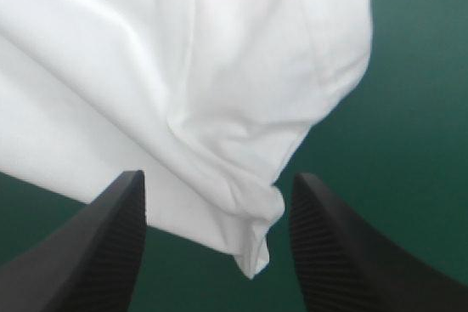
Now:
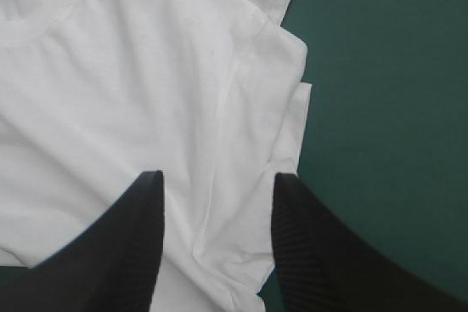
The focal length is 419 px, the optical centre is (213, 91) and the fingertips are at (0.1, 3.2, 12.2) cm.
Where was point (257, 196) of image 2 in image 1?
[276, 20]
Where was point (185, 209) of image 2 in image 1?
[151, 47]
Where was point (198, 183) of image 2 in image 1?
[169, 3]
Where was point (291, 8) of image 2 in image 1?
out of view
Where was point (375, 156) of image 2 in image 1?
out of view
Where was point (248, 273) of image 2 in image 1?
[257, 154]
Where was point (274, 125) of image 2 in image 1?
out of view
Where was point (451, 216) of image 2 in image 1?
out of view
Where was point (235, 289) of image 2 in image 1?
[237, 179]
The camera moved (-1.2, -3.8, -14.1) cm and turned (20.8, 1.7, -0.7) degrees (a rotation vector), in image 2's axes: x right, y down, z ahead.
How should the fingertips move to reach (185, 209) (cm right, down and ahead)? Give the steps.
Match in image 1: (151, 47)
Lens distortion: small
With the camera's turn undone = (151, 47) rotated by (-20.8, -1.7, 0.7) degrees = (136, 201)
Disparity in x = 136 − 185 = -49 px
Pixels from centre = 136 − 213 = -77 px
Depth = (focal length × move right − pixels from centre × move ahead) ÷ disparity = (419 × (-1.2) − (-77) × (-14.1)) ÷ (-49) = (-502.8 − 1085.7) ÷ (-49) = -1588.5 ÷ (-49) = 32.4 cm
Right of the camera = (x − centre x) × depth ÷ focal length = (185 − 213) × 32.4 ÷ 419 = -2.2 cm
Down from the camera = (y − centre y) × depth ÷ focal length = (209 − 91) × 32.4 ÷ 419 = 9.1 cm
Offset = (right, down, depth) − fingertips = (-2.2, 9.1, 32.4) − (0.1, 3.2, 12.2) = (-2.3, 5.9, 20.2) cm
If I closed now, would that point be between the fingertips? no
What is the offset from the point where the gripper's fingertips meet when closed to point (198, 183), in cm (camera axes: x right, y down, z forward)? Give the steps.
Match in image 1: (169, 3)
Lens distortion: small
With the camera's turn undone = (169, 3) rotated by (-20.8, -1.7, 0.7) degrees = (157, 156)
Disparity in x = 157 − 198 = -41 px
Pixels from centre = 157 − 213 = -56 px
Depth = (focal length × move right − pixels from centre × move ahead) ÷ disparity = (419 × (-1.2) − (-56) × (-14.1)) ÷ (-41) = (-502.8 − 789.6) ÷ (-41) = -1292.4 ÷ (-41) = 31.5 cm
Right of the camera = (x − centre x) × depth ÷ focal length = (198 − 213) × 31.5 ÷ 419 = -1.1 cm
Down from the camera = (y − centre y) × depth ÷ focal length = (183 − 91) × 31.5 ÷ 419 = 6.9 cm
Offset = (right, down, depth) − fingertips = (-1.1, 6.9, 31.5) − (0.1, 3.2, 12.2) = (-1.2, 3.7, 19.3) cm
If I closed now, would that point be between the fingertips? no
